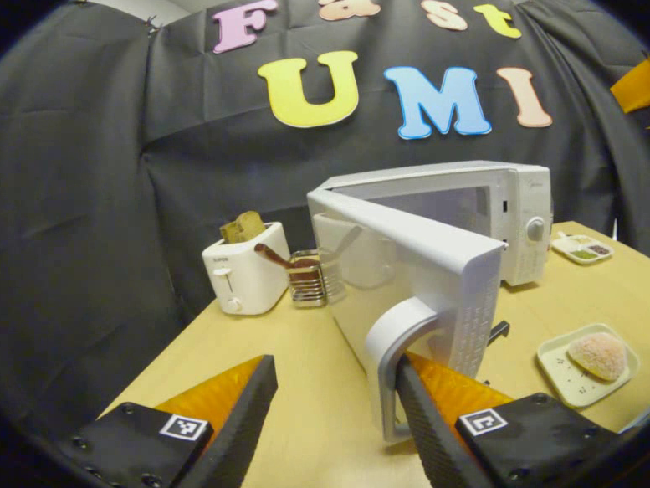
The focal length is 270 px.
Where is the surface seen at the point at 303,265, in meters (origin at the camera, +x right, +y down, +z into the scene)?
(-0.044, 0.050, 0.541)

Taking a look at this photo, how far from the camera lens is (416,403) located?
9.1 cm

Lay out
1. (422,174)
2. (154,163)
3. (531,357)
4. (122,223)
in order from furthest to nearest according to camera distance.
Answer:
(154,163) → (122,223) → (422,174) → (531,357)

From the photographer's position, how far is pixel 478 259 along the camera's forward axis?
0.101 metres

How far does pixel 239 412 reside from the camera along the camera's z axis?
8.2cm

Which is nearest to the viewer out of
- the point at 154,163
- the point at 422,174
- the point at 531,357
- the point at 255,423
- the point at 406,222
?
the point at 255,423

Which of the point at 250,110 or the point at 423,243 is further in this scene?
the point at 250,110

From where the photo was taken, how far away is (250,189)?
0.840 meters

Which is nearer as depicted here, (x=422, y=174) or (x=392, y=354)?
(x=392, y=354)

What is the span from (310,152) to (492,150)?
66.5 centimetres

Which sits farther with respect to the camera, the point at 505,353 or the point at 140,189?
the point at 140,189

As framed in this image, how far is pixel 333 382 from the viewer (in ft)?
1.140

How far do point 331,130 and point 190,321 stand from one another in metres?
0.984

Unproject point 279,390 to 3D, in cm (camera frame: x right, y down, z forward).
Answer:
(-6.8, 24.8, 34.0)

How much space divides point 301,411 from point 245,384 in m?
0.261

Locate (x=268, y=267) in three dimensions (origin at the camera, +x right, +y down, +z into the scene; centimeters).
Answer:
(-12.5, 5.9, 57.7)

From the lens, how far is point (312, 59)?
74.9cm

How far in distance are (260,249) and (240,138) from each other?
21.80 inches

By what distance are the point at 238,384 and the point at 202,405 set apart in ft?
0.079

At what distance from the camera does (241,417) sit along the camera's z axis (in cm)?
7.9

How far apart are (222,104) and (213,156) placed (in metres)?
0.226

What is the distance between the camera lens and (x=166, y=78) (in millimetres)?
718

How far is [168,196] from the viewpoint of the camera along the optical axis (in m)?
0.817
